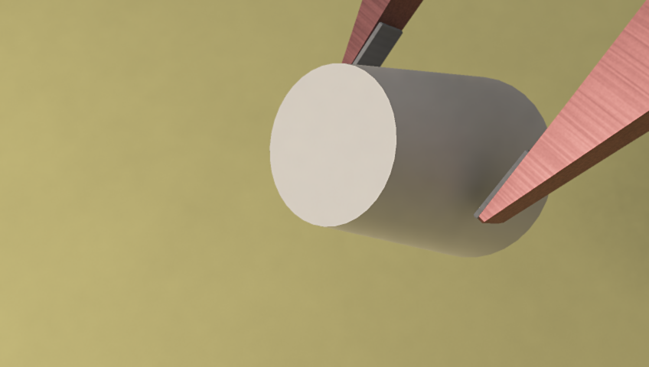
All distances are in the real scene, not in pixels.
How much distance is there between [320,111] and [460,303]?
207mm

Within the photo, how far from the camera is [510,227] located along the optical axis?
9.76 inches

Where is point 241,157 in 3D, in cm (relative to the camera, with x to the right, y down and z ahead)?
(-5.1, -1.6, 44.3)

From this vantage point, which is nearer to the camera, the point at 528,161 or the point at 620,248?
the point at 528,161

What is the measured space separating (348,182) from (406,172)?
1.7 centimetres

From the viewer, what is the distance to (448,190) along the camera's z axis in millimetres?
215

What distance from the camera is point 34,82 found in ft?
1.586

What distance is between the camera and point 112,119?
1.522 feet

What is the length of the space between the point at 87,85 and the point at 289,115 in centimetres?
29.9

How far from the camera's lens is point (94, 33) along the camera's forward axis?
50.2 centimetres

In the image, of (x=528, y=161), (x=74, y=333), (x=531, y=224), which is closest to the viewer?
(x=528, y=161)

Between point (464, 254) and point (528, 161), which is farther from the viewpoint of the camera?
point (464, 254)

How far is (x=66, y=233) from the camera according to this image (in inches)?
16.72

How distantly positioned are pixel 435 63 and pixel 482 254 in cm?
23.1

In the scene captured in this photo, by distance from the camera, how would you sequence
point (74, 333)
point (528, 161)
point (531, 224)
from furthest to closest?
1. point (74, 333)
2. point (531, 224)
3. point (528, 161)

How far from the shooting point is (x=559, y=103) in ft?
1.467

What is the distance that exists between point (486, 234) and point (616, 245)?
188mm

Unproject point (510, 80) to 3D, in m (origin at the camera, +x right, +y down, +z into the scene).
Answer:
(0.117, -0.065, 0.458)

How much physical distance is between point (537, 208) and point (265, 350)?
0.610ft

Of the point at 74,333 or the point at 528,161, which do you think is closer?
the point at 528,161

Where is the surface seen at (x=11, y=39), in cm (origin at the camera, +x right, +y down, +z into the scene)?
(-21.7, -10.0, 50.4)

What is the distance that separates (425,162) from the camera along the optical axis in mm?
205

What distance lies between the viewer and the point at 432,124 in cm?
20.8
